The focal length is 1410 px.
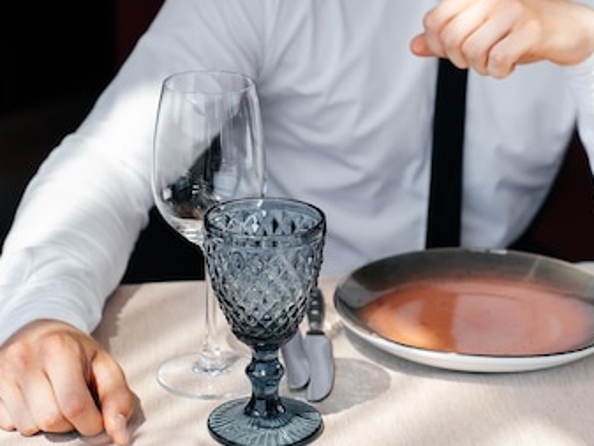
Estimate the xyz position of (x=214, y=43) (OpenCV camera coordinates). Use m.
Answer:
(-0.10, -0.22, 1.70)

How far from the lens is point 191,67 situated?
5.42 feet

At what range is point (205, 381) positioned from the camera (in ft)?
3.56

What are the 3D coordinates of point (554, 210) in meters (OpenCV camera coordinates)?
(0.43, -0.02, 2.32)

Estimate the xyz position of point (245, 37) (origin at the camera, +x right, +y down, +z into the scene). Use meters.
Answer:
(-0.06, -0.23, 1.74)

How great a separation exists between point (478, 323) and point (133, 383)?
29cm

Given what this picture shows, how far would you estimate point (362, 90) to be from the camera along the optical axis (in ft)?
5.83

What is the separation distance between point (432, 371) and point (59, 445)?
298 mm

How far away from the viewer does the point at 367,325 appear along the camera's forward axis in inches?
44.9

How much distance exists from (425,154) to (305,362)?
2.57 feet

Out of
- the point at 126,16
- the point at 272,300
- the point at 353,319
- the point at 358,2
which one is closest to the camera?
the point at 272,300

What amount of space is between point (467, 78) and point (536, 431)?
0.82m

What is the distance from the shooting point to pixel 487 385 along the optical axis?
3.55 feet

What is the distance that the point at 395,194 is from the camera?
1836mm

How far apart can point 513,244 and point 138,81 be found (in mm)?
596

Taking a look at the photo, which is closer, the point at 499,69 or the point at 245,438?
the point at 245,438

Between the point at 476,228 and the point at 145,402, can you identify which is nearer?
the point at 145,402

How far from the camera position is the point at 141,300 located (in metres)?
1.25

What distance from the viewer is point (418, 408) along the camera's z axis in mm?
1042

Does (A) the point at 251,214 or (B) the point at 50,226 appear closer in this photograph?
(A) the point at 251,214

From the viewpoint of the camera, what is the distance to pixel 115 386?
1022mm

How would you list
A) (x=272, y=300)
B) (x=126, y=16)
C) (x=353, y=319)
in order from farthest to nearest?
(x=126, y=16)
(x=353, y=319)
(x=272, y=300)

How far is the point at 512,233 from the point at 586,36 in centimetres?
50
